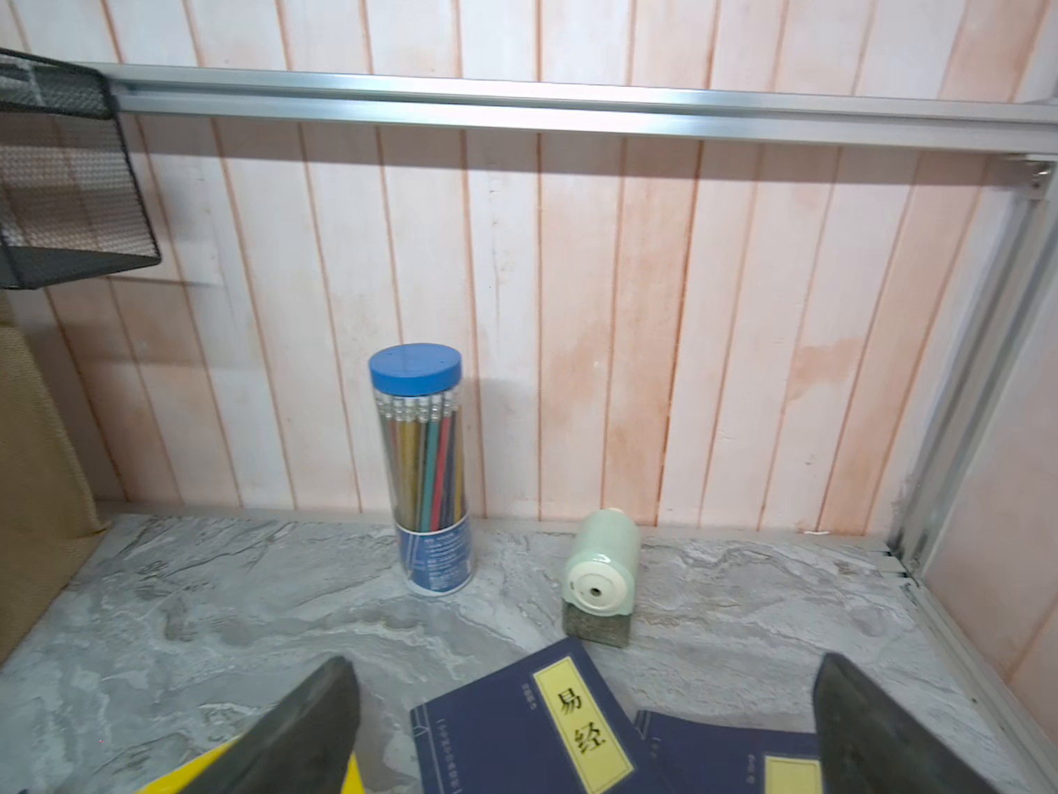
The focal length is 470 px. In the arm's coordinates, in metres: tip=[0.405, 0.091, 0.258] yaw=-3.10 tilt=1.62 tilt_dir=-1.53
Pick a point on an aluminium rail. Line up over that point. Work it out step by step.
Aluminium rail: pixel (598, 102)
Going straight down, the gripper lands: below the image
Error right in the image ≈ 0.002 m
Error up in the image ≈ 0.337 m
Image right, in the arm's axes = (cos(yaw), sin(yaw)) = (cos(-3.10), sin(-3.10)) = (-0.999, -0.042)
Image up, in the arm's axes = (-sin(yaw), cos(yaw)) = (0.042, -0.999)
Move = error right × image right + error up × image up = 0.002 × (-0.999, -0.042) + 0.337 × (0.042, -0.999) = (0.012, -0.337) m
Goal = tip + move = (0.405, 0.091) + (0.012, -0.337) = (0.417, -0.246) m
Distance to move = √(0.012² + (-0.337)²) = 0.337 m
Already lined up (within 0.02 m)? 0.337 ≥ 0.02, so no
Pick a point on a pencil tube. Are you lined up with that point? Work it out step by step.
Pencil tube: pixel (425, 467)
Going straight down, the gripper lands: below the image
Error right in the image ≈ -0.130 m
Error up in the image ≈ 0.258 m
Image right, in the arm's axes = (cos(yaw), sin(yaw)) = (cos(-3.10), sin(-3.10)) = (-0.999, -0.042)
Image up, in the arm's axes = (-sin(yaw), cos(yaw)) = (0.042, -0.999)
Move = error right × image right + error up × image up = -0.130 × (-0.999, -0.042) + 0.258 × (0.042, -0.999) = (0.141, -0.252) m
Goal = tip + move = (0.405, 0.091) + (0.141, -0.252) = (0.546, -0.161) m
Distance to move = √(0.141² + (-0.252)²) = 0.289 m
Lined up (within 0.02 m)? 0.289 ≥ 0.02, so no
